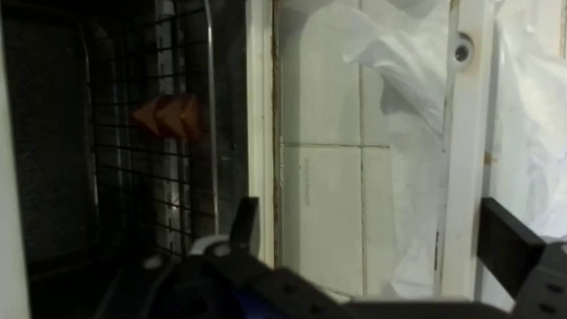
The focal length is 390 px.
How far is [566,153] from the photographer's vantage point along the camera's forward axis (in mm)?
181

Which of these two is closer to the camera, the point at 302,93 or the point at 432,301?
the point at 432,301

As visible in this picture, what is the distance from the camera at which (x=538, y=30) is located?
0.661ft

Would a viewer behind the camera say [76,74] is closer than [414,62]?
No

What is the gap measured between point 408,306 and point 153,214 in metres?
0.315

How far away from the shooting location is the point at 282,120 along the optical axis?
0.318 m

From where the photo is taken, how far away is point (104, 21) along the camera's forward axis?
0.409m

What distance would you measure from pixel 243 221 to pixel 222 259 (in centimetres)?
2.5

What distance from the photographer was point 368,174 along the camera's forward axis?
0.888 feet

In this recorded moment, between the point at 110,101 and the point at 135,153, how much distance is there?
0.070m

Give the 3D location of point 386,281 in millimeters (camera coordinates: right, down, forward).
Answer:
(71, 84, 269)

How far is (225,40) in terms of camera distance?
0.325 meters

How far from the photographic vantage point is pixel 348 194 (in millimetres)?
283

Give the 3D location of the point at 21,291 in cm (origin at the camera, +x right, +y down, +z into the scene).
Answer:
(-13.3, 6.7, 20.2)

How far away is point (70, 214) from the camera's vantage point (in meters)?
0.426

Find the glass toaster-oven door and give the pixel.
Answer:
(367, 134)

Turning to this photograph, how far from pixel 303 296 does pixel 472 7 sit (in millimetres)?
111

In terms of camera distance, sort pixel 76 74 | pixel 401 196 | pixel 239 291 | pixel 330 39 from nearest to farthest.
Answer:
pixel 239 291 → pixel 401 196 → pixel 330 39 → pixel 76 74
